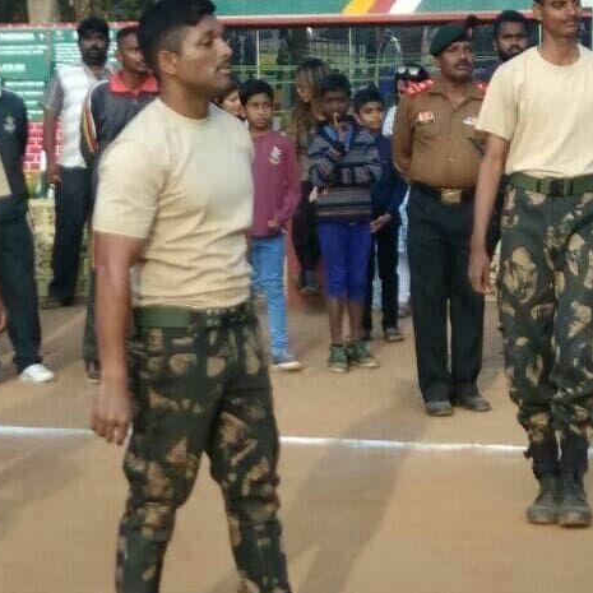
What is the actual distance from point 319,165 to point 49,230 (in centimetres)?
493

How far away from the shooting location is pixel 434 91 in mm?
9455

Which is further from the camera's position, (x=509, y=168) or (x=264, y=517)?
(x=509, y=168)

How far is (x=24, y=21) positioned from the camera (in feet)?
126

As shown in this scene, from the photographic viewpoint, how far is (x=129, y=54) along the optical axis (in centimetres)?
1012

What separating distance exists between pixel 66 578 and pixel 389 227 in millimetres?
5825

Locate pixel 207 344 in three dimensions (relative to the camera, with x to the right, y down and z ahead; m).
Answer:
(-0.25, 0.14, 5.12)

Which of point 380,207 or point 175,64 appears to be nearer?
point 175,64

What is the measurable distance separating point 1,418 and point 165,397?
189 inches

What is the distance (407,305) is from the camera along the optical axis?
13.5 m

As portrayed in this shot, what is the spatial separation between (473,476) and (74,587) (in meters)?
2.33

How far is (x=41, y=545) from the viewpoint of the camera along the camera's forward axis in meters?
7.11

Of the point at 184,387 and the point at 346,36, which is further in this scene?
the point at 346,36

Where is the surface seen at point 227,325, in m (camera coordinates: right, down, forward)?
(-0.20, 0.08, 5.18)

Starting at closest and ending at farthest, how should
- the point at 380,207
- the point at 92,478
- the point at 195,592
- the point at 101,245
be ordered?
the point at 101,245 < the point at 195,592 < the point at 92,478 < the point at 380,207

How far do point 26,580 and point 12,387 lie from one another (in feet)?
13.6

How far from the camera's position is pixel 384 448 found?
8824 millimetres

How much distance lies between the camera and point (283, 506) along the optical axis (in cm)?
768

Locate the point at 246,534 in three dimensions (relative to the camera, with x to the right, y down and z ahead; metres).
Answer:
(-0.14, 0.69, 5.29)

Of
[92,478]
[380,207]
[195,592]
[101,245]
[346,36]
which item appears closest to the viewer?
[101,245]

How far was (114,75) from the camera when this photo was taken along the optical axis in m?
10.2

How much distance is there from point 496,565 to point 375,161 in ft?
15.0

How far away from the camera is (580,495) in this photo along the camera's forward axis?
24.0ft
